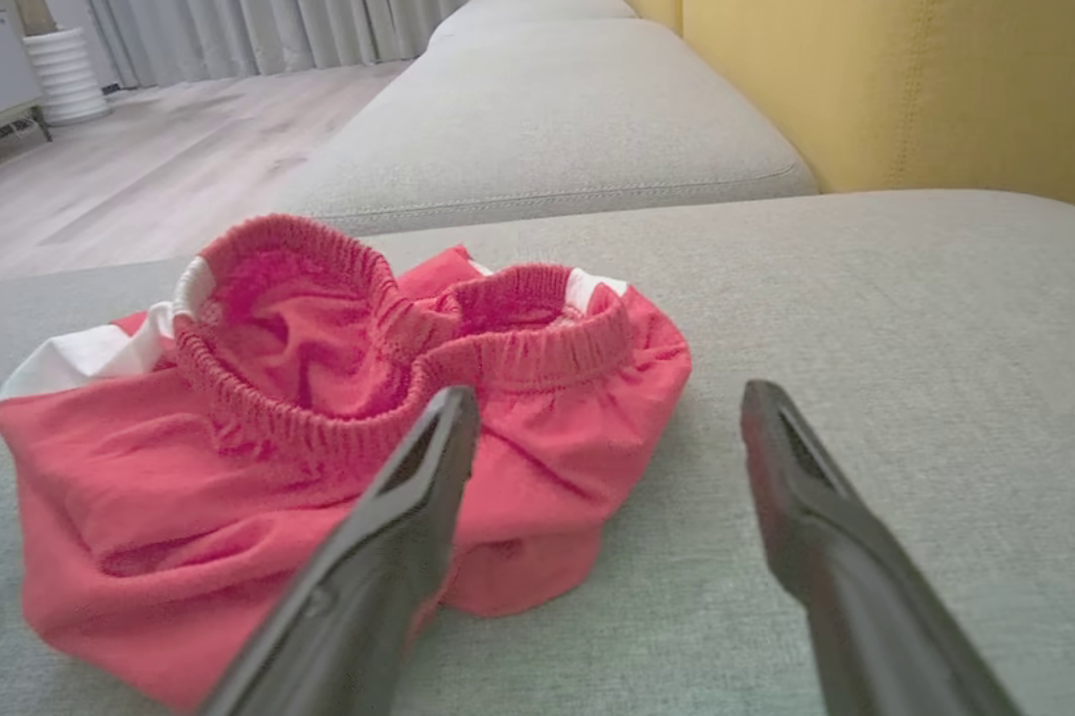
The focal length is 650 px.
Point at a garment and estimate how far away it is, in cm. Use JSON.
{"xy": [178, 534], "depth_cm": 16.3}
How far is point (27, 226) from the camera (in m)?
1.676
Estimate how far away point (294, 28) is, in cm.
330.6
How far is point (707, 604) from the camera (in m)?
0.185
